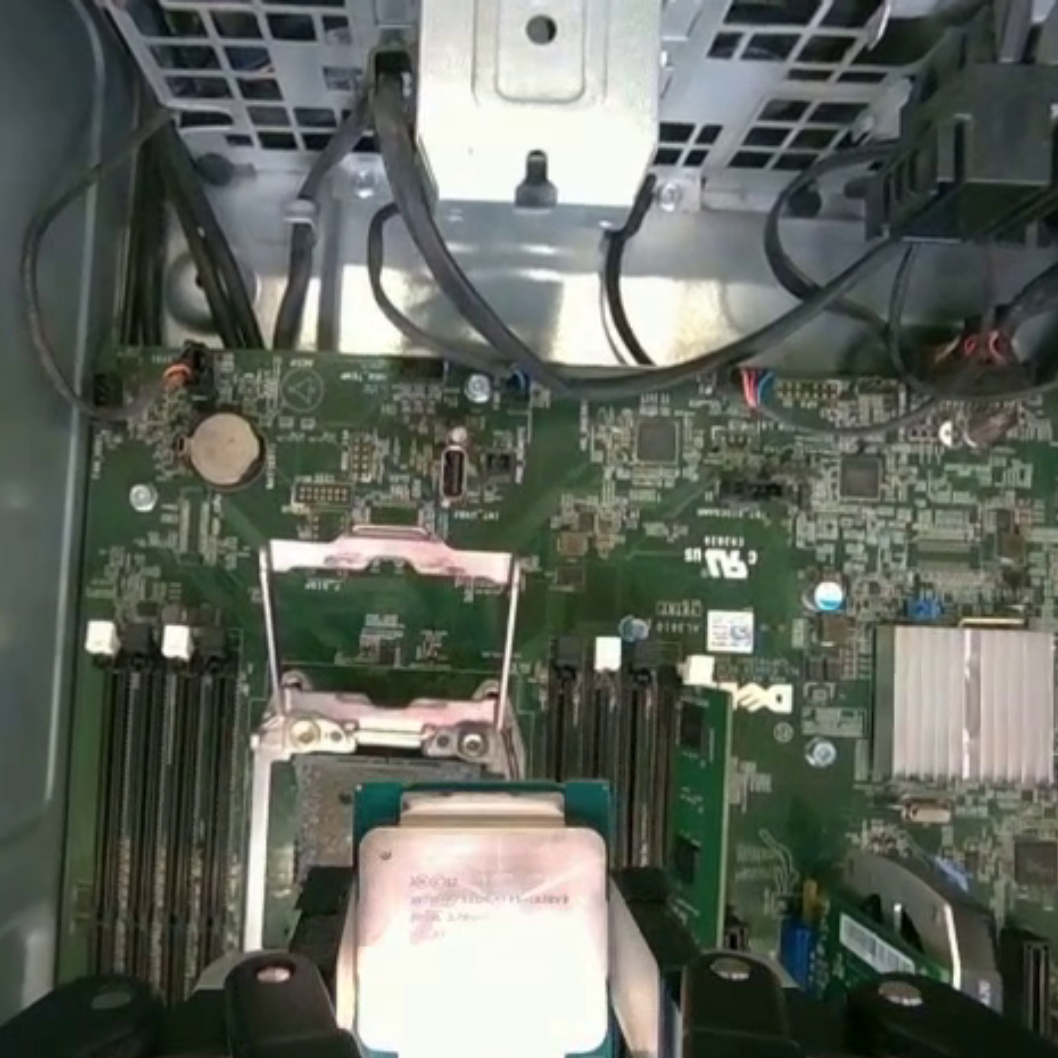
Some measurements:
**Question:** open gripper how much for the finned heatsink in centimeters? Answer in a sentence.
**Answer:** From the image, the width of the finned heatsink is estimated at 4.7cm.

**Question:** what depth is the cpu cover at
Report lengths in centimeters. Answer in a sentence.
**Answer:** The range from the camera to the cpu cover is 25.5cm.

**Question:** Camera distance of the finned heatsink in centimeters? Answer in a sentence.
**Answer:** The photo places the finned heatsink at a depth of 24.1cm.

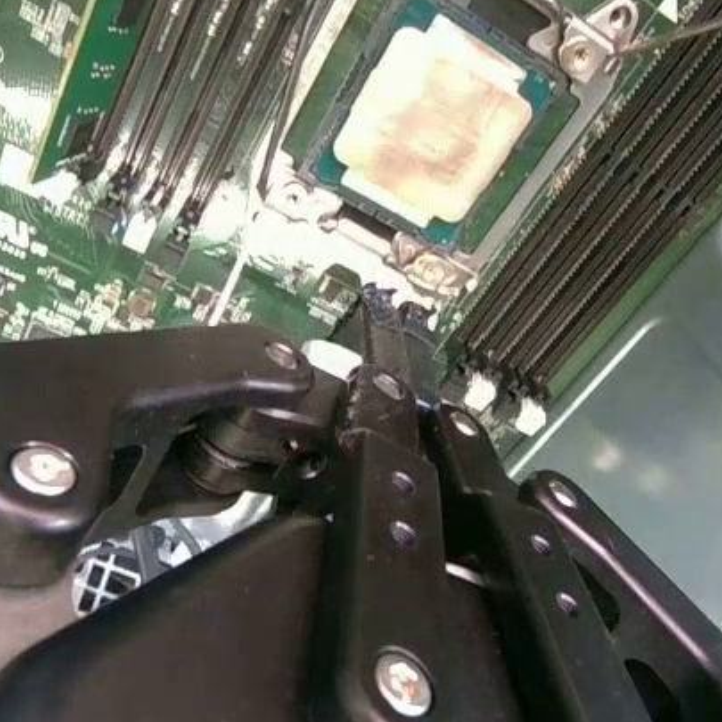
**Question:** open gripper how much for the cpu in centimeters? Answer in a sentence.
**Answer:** From the image, the width of the cpu is estimated at 4.3cm.

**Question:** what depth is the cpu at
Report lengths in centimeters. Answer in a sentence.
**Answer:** The range from the camera to the cpu is 18.6cm.

